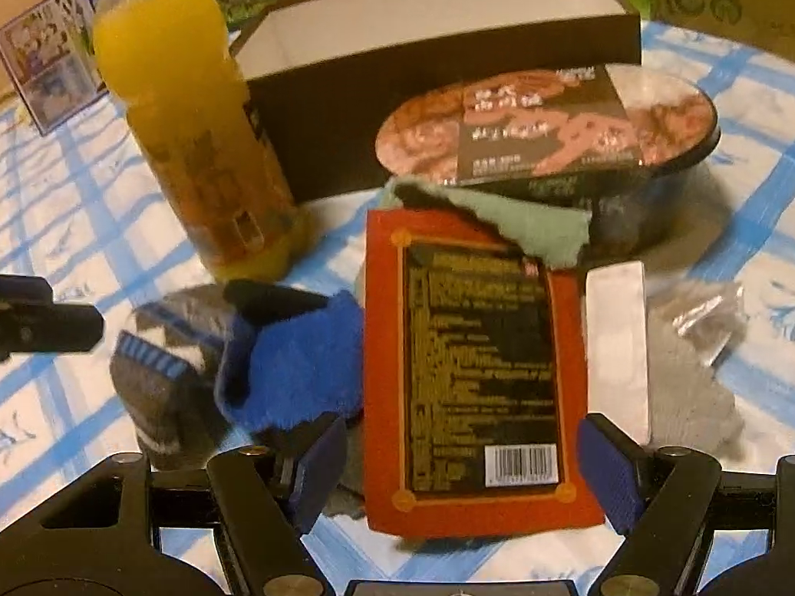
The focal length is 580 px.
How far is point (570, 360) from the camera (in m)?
0.282
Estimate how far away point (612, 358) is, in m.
0.269
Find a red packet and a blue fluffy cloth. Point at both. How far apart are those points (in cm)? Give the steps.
Red packet: at (472, 336), depth ≈ 27.1 cm
Blue fluffy cloth: at (306, 363), depth ≈ 25.4 cm
Difference in the image plane ≈ 7.7 cm
Depth difference = 27.1 − 25.4 = 1.7 cm
Distance = √(difference in the image plane² + depth difference²) = √(7.7² + 1.7²) = 7.9 cm
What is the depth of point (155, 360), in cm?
29.2
